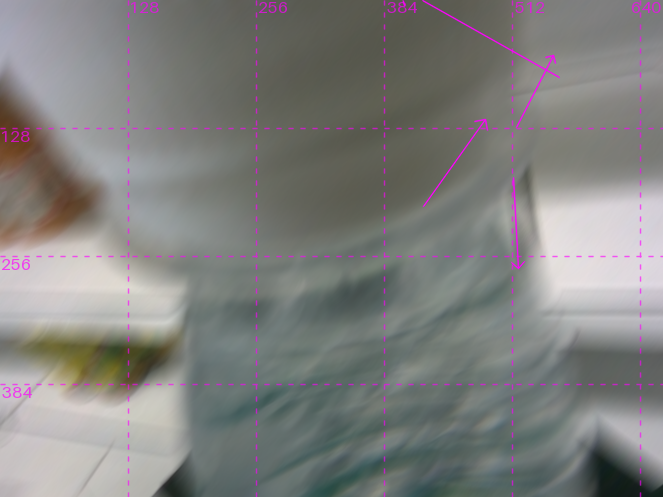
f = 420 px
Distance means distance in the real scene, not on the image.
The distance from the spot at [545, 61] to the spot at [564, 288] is 32.6 centimeters.
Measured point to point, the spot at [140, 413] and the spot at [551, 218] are 67.8 centimeters apart.
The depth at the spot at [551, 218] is 34.6 centimeters.
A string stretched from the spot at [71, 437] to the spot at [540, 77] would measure 87.7 centimeters.
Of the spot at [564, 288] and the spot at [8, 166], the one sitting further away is the spot at [8, 166].
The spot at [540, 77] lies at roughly 48.4 centimeters from the camera.
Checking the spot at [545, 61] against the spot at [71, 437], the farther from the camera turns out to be the spot at [71, 437].
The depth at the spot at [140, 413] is 68.6 centimeters.
